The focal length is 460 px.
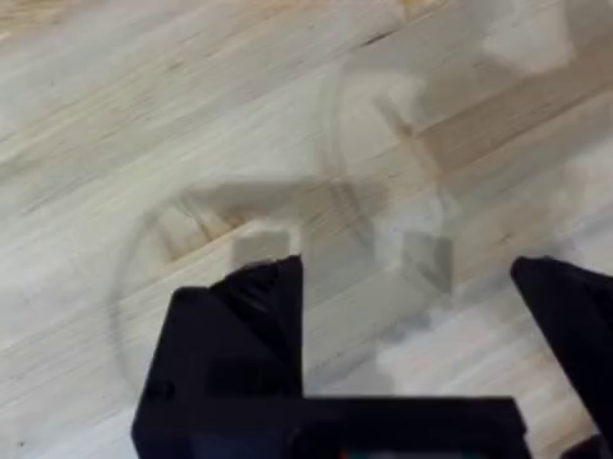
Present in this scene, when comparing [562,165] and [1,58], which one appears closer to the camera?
[1,58]

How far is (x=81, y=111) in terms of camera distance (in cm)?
38.9

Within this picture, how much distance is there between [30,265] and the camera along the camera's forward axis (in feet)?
1.254

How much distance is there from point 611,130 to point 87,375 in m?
0.510

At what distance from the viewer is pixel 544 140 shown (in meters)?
0.423

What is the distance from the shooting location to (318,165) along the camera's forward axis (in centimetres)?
40.5

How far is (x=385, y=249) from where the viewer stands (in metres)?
0.408

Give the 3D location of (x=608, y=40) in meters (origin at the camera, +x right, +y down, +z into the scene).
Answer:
(0.278, -0.174, 0.431)

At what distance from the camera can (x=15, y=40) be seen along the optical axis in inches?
15.17

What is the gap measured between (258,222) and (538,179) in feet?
0.835

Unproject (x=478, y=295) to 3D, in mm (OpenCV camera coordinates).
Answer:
(153, 59, 415)

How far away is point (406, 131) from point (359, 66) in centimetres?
7.1

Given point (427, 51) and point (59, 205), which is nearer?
point (59, 205)

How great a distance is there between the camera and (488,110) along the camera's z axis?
0.420m

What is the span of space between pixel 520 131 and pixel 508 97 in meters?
0.033

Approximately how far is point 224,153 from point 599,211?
1.123ft

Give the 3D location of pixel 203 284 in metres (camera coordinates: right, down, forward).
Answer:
(-0.087, 0.047, 0.394)

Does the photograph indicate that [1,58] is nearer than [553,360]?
Yes

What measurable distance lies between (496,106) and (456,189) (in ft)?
0.274

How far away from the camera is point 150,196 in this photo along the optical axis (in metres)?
0.392

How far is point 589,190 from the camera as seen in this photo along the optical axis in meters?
0.426
